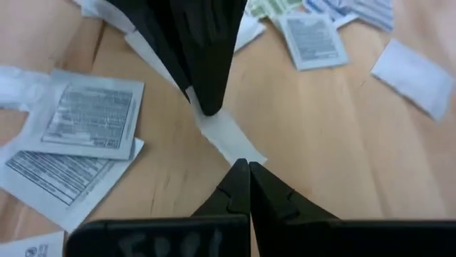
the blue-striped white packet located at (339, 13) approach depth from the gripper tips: 5.1in.
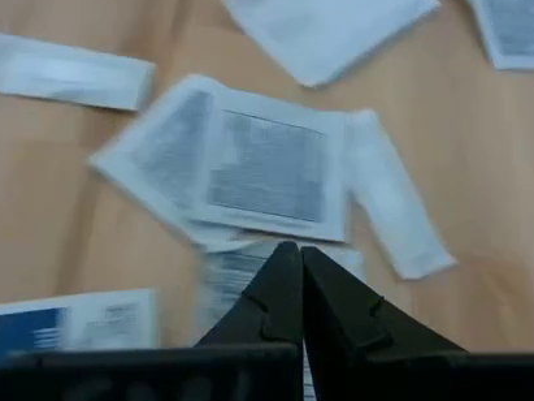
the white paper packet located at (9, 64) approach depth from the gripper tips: 2.0in.
